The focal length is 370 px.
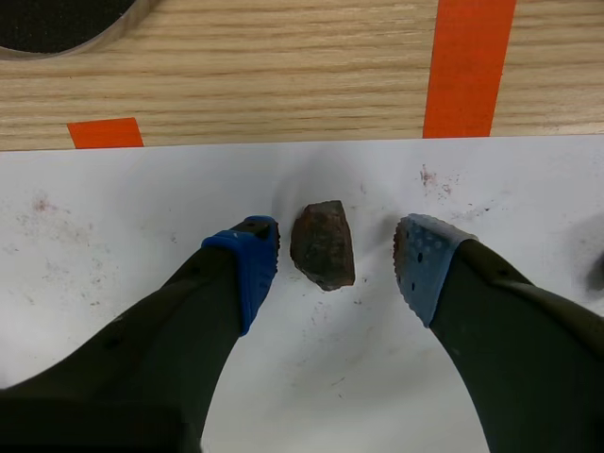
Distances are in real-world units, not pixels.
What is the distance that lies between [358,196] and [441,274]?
34 millimetres

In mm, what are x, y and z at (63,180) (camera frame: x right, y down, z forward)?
(-74, -16, 112)

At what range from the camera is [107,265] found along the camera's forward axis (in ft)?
0.412

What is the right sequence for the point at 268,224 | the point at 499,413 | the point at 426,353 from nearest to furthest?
the point at 499,413 → the point at 268,224 → the point at 426,353

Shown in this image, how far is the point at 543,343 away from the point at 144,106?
0.114 m

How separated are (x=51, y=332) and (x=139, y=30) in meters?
0.112

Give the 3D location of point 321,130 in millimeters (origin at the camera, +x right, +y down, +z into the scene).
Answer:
(5, -30, 108)

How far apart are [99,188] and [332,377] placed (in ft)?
0.366

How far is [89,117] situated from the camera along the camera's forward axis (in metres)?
0.104

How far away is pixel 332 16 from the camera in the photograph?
95 mm

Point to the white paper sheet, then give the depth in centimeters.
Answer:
(282, 396), 15.6 centimeters

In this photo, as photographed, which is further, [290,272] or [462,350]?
[290,272]

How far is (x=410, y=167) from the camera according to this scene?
11.3 cm

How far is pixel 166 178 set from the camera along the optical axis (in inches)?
4.45

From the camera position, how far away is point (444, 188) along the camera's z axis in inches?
4.58

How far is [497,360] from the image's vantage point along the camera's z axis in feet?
0.294

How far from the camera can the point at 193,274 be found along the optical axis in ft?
0.324

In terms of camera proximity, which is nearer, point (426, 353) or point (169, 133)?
point (169, 133)
